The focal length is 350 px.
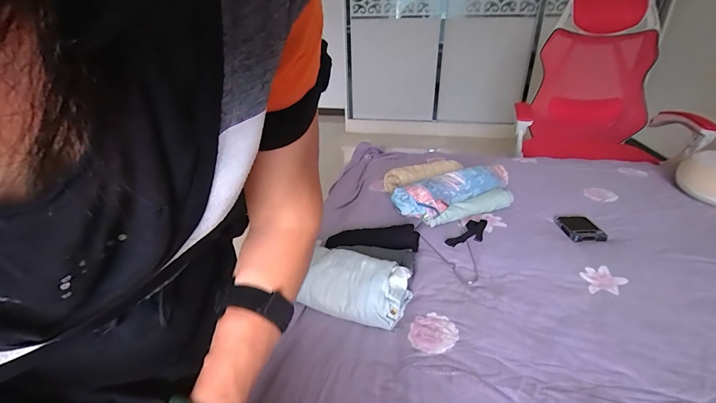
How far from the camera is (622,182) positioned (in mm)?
1003

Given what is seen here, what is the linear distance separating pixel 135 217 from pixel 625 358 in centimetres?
65.4

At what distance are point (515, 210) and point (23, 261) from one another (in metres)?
0.926

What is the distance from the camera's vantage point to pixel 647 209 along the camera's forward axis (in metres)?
0.872

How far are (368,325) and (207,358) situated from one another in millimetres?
367

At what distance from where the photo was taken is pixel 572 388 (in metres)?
0.476

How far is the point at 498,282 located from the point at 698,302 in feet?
1.132

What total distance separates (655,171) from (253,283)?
1.327 m

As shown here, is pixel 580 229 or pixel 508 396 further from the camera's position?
pixel 580 229

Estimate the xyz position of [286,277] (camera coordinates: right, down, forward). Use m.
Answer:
(-0.064, 0.068, 0.313)

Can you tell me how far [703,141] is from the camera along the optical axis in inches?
53.39

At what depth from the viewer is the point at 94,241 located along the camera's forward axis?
175 millimetres

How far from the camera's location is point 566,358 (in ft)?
1.712

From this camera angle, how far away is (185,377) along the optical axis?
1.618 feet

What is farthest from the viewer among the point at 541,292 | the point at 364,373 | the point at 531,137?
the point at 531,137

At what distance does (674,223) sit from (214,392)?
1.001m

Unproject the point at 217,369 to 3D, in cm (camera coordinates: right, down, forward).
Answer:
(-10.8, 12.9, 27.0)

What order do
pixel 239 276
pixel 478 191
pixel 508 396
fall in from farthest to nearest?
pixel 478 191 → pixel 508 396 → pixel 239 276

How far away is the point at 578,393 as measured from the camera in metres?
0.470

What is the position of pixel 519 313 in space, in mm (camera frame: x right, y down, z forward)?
(275, 190, 597)

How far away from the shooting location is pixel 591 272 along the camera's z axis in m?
0.676

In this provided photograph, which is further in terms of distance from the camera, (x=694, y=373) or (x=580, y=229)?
(x=580, y=229)

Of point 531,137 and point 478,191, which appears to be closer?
point 478,191
